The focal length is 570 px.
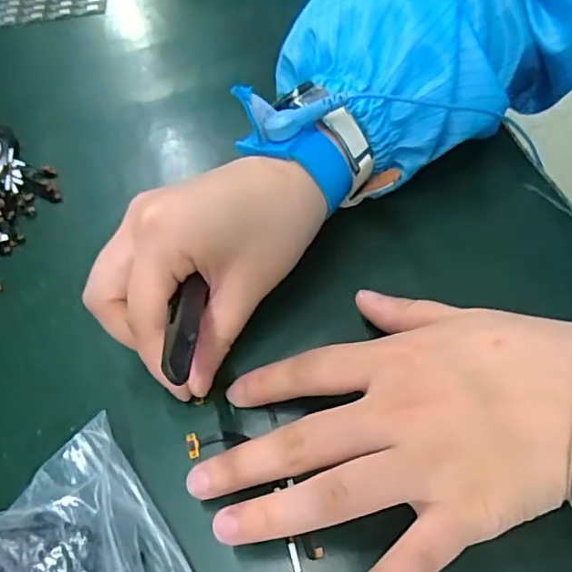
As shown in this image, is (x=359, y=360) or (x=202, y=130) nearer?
(x=359, y=360)

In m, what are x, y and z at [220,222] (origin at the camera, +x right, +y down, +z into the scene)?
(-0.024, -0.024, 0.219)

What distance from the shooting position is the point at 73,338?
270 millimetres

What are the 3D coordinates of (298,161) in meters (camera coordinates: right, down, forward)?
(0.006, -0.053, 0.243)

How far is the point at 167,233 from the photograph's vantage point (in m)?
0.214

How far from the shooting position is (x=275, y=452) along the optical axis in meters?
0.196

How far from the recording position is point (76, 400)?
0.251 metres

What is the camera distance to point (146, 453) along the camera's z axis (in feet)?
0.784

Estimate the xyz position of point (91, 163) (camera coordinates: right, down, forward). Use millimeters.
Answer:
(-107, -67, 325)

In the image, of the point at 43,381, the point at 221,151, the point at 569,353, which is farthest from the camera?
the point at 221,151

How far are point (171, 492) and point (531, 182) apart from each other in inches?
8.73

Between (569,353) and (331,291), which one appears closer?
(569,353)

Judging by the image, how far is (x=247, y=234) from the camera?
0.739 ft

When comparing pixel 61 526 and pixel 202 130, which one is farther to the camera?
pixel 202 130

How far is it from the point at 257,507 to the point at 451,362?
0.079m

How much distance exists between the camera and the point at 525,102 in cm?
33.2

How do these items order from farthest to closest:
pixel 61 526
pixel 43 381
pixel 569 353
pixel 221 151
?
1. pixel 221 151
2. pixel 43 381
3. pixel 61 526
4. pixel 569 353

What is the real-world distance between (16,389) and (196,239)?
0.375ft

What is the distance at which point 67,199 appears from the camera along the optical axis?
1.034 feet

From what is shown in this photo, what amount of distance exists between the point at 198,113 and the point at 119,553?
0.239 meters

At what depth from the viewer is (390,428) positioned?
0.611 feet

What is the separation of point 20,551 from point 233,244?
0.129 metres

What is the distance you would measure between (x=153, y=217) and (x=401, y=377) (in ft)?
0.351
